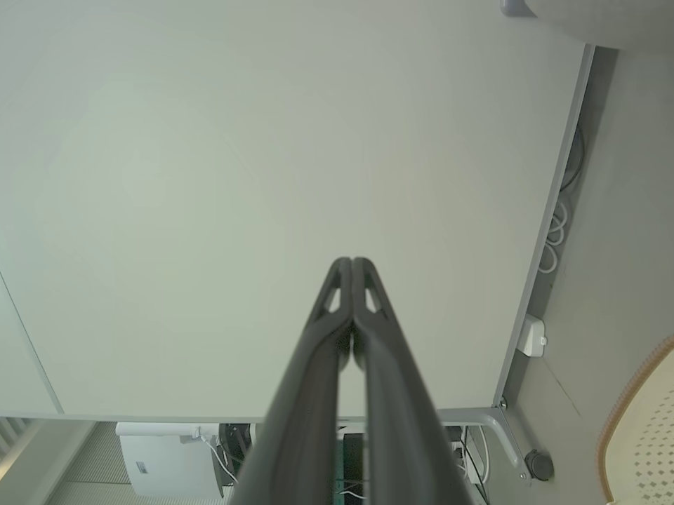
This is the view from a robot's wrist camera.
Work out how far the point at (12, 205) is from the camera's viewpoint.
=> 66.2 centimeters
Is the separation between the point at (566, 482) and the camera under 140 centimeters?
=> yes
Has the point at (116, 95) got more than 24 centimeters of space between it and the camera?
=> yes
